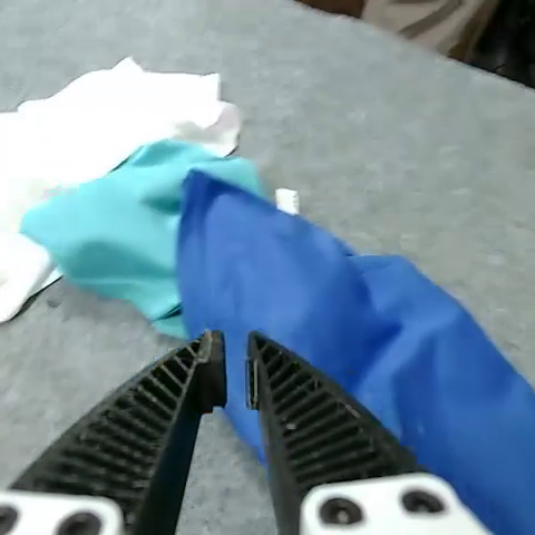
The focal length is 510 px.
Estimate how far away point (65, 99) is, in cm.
41.7
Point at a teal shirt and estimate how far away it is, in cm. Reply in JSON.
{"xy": [107, 231], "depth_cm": 31.7}
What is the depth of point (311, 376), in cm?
11.1
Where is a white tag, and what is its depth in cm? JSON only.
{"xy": [285, 197], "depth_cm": 37.0}
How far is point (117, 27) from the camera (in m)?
0.469
